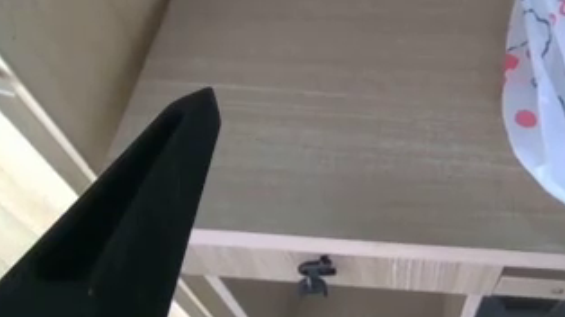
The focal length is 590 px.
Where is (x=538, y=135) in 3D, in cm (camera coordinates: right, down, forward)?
(17.7, -1.5, 39.4)

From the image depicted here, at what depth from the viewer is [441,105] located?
472mm

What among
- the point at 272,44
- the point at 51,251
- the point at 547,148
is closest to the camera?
the point at 51,251

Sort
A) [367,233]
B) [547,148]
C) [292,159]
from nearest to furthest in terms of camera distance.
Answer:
1. [547,148]
2. [367,233]
3. [292,159]

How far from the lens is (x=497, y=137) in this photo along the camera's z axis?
448 mm

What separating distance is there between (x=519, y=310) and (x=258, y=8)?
2.530ft

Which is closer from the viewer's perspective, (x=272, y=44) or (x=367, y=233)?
(x=367, y=233)

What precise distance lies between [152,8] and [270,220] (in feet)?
0.808

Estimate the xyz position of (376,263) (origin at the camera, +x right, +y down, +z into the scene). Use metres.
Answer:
(0.076, 0.085, 0.485)

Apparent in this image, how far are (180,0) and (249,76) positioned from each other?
0.115 meters

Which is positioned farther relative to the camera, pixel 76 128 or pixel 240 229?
pixel 76 128

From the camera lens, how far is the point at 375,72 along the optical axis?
19.58 inches

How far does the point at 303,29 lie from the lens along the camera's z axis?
20.96 inches

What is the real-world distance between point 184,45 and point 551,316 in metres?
0.836

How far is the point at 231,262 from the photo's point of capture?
20.76 inches

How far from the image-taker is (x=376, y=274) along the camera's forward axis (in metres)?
0.508

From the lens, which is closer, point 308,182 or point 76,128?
point 308,182

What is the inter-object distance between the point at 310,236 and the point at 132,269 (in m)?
0.337

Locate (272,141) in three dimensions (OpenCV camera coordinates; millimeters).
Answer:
(-7, -13, 475)

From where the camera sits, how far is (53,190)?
20.53 inches

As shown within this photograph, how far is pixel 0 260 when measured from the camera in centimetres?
73.3

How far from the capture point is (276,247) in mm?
443
